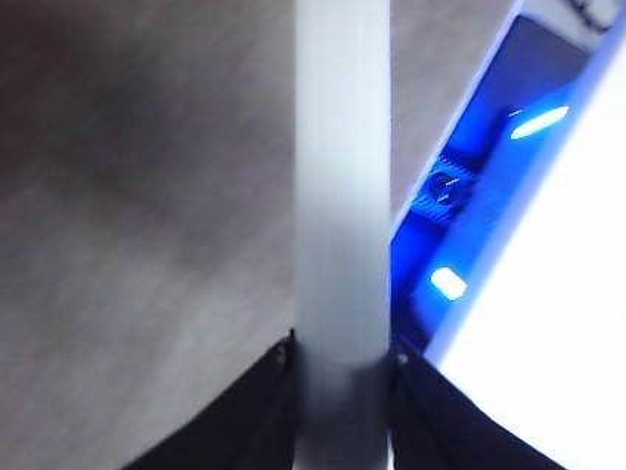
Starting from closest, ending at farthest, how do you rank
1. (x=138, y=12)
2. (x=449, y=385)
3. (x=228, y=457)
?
1. (x=228, y=457)
2. (x=449, y=385)
3. (x=138, y=12)

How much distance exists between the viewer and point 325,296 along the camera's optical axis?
0.369ft

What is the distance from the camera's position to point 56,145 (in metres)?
0.234

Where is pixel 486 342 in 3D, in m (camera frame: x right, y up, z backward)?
(0.066, -0.041, -0.253)

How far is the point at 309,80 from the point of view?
109mm

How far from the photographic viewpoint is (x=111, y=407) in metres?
0.242

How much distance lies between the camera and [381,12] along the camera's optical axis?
0.108m

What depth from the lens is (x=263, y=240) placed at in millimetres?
241

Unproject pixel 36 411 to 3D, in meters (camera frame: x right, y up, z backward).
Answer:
(-0.096, -0.062, -0.240)

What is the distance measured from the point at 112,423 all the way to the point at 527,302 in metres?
0.158

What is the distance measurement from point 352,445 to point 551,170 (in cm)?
16.9

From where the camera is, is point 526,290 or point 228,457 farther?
point 526,290

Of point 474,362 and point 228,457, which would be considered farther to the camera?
point 474,362

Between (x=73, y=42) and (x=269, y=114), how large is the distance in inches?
2.76

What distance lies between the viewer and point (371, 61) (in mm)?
108

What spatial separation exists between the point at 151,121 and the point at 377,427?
155 mm

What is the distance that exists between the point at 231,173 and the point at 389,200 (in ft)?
0.436

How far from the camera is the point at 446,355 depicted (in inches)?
9.96

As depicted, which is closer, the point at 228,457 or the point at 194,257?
the point at 228,457

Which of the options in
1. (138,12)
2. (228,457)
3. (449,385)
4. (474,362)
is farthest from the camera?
(474,362)

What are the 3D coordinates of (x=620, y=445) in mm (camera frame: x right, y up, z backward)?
(121, -83, -260)

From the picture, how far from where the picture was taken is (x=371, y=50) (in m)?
0.108

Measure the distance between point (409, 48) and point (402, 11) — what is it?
13 millimetres
